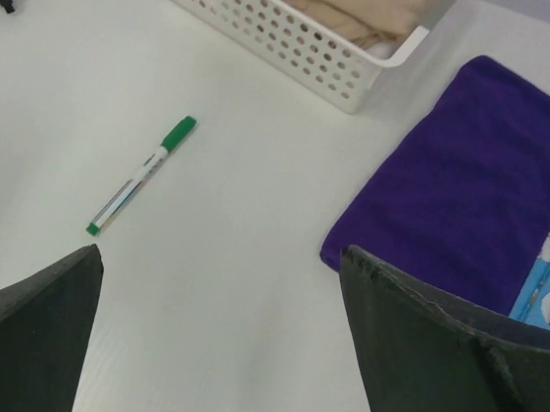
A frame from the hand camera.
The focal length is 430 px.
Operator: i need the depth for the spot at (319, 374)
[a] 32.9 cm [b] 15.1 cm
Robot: [a]
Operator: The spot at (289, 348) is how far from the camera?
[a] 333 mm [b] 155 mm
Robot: [a]
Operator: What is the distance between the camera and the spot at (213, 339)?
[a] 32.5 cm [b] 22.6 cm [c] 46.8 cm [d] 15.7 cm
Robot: [a]
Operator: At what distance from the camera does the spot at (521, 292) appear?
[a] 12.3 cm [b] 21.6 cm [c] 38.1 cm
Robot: [c]
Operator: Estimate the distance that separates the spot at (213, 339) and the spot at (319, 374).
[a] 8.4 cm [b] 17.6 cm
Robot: [a]
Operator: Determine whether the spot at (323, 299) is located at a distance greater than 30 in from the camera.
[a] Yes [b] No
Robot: [b]
